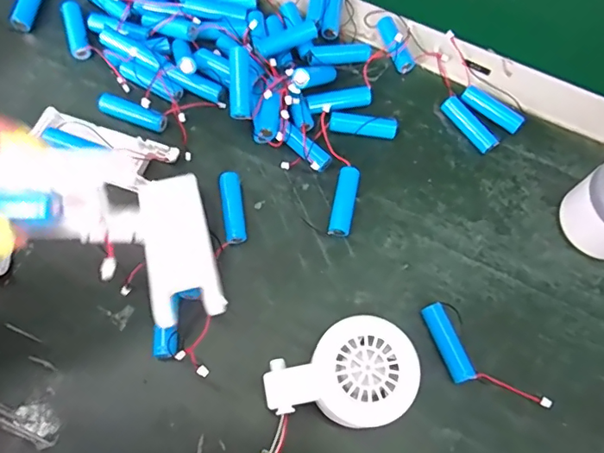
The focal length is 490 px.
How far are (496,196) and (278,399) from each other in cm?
21.8

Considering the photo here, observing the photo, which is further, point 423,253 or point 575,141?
point 575,141

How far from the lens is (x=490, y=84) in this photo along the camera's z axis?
398 mm

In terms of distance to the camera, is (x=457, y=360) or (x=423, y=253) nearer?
(x=457, y=360)

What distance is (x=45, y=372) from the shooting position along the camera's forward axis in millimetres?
306

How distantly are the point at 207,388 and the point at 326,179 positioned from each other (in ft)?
0.55

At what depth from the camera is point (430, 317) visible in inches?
12.36

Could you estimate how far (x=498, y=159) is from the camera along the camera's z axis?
14.75 inches

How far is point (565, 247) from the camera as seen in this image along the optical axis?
349mm

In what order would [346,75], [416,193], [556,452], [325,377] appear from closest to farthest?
[325,377], [556,452], [416,193], [346,75]

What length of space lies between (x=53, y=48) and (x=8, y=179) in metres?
0.22

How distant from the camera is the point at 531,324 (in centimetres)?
32.8

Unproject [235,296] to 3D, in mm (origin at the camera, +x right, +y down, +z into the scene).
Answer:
(-45, 48, 332)

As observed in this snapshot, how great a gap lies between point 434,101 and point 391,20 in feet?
0.27

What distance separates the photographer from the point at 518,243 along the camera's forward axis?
348 mm

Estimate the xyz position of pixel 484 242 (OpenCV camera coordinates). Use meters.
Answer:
(0.131, 0.012, 0.348)

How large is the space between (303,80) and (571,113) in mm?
220

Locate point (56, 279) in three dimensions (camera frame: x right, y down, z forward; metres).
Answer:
(-0.164, 0.035, 0.327)

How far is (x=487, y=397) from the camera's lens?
307 mm

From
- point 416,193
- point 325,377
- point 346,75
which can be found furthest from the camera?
point 346,75

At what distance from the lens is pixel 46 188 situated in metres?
0.23

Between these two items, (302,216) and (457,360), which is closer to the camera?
(457,360)

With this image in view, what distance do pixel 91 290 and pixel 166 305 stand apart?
6.6 centimetres
